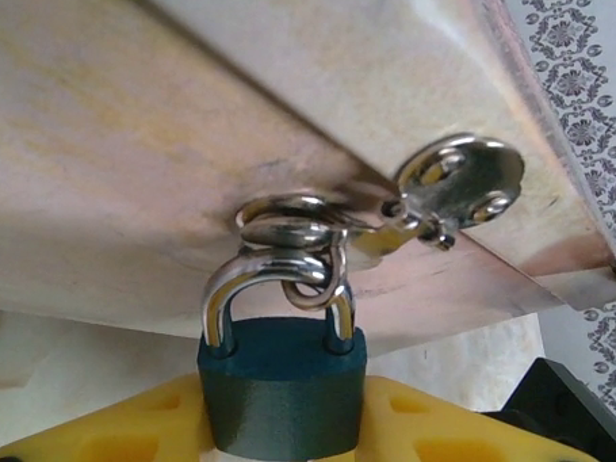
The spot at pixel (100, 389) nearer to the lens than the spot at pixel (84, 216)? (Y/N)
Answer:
N
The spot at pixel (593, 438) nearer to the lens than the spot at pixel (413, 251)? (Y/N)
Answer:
N
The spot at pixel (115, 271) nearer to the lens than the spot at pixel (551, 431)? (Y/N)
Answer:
Y
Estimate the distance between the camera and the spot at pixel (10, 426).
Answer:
Approximately 4.7 inches
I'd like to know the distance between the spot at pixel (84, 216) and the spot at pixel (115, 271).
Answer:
Approximately 0.8 inches
